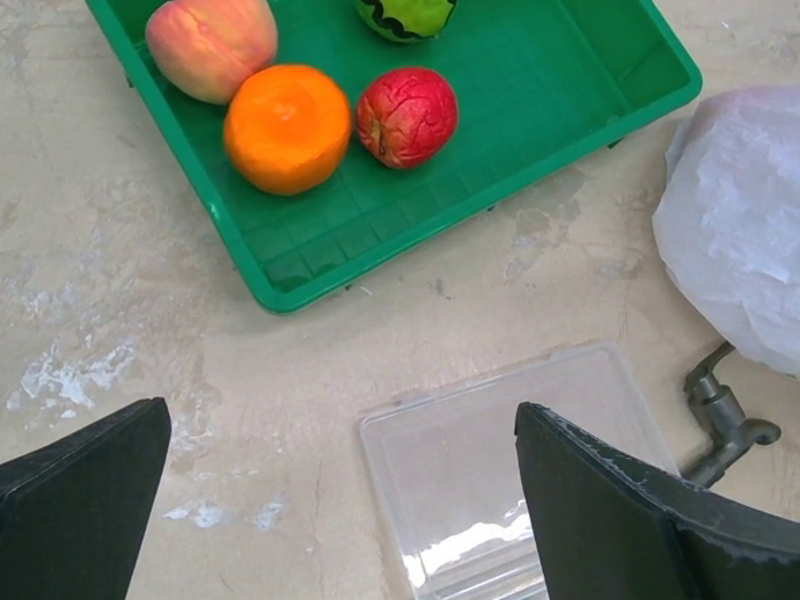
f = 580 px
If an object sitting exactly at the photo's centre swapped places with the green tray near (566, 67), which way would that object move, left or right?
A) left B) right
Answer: B
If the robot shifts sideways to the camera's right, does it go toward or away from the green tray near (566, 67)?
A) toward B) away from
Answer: A
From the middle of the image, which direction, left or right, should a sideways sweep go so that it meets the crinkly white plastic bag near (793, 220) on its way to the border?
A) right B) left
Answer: A
